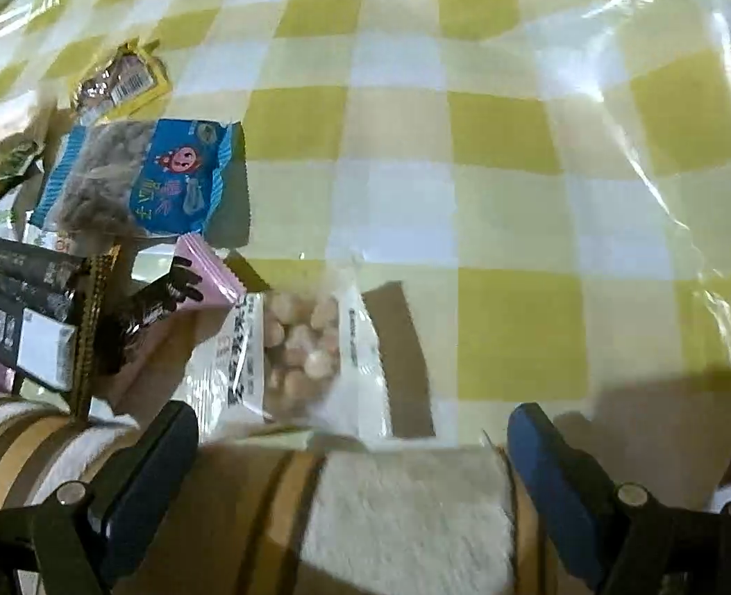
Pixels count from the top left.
(1) How far off is the spot at <211, 140> from whoever took this picture? In cm, please. Format: JSON
Solution: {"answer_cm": 19.9}
(2) Depth reading at the spot at <62, 190>? In cm, please. Format: JSON
Solution: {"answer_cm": 16.3}
(3) The spot at <294, 165> or the blue snack bag located at <146, 180>, farther from camera? Format: JSON
Solution: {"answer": "spot at <294, 165>"}
